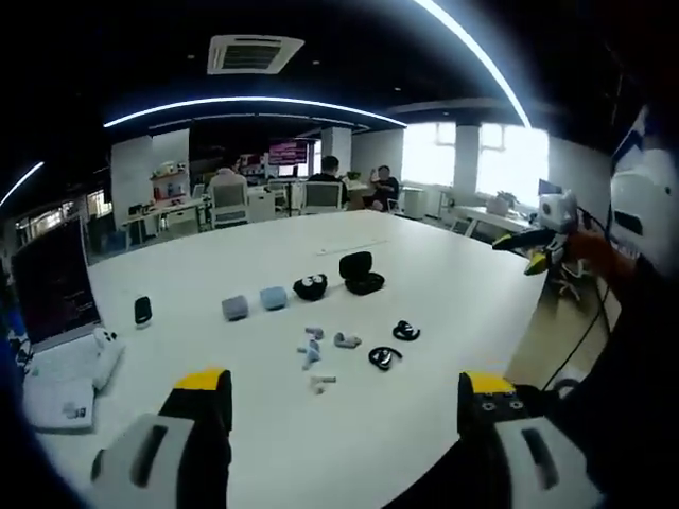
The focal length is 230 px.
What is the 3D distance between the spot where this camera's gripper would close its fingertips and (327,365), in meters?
0.192

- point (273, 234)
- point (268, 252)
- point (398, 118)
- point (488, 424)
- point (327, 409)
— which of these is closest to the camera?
point (488, 424)

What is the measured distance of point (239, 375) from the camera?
25.9cm

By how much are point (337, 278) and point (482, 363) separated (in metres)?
0.369

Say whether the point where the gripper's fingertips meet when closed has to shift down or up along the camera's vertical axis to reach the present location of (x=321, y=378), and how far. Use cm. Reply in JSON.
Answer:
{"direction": "down", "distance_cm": 9.4}

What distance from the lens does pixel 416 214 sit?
193.08 inches

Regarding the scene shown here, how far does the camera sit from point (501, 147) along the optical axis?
320.5cm

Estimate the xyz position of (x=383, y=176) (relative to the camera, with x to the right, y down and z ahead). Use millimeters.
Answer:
(667, -1548, 3593)

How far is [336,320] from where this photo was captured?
390 millimetres

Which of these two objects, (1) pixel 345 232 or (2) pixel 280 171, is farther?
(2) pixel 280 171

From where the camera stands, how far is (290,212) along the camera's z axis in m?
3.691

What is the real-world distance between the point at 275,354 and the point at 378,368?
152 millimetres

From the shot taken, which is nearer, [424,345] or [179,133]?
[424,345]

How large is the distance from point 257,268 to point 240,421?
1.434ft

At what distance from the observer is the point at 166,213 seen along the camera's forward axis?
84.28 inches

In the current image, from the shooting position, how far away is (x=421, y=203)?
4.862 metres

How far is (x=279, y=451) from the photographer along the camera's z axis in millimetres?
168

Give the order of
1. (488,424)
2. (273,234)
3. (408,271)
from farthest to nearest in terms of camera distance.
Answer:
1. (273,234)
2. (408,271)
3. (488,424)

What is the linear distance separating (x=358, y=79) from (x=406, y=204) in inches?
118.01

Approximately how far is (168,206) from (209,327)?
346.1cm

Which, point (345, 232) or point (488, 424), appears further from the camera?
point (345, 232)

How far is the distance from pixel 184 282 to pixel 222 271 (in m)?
0.116

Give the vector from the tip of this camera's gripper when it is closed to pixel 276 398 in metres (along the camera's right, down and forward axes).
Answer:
(-0.082, 0.112, 0.110)

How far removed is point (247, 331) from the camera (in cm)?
34.8

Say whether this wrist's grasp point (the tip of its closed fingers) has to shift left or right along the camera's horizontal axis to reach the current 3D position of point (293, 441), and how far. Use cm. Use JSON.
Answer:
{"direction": "left", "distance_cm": 5.2}

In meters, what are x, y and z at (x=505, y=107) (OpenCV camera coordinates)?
(2.810, -2.781, 2.375)

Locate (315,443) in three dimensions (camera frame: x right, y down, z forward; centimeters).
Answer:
(-3.1, 18.8, 18.2)
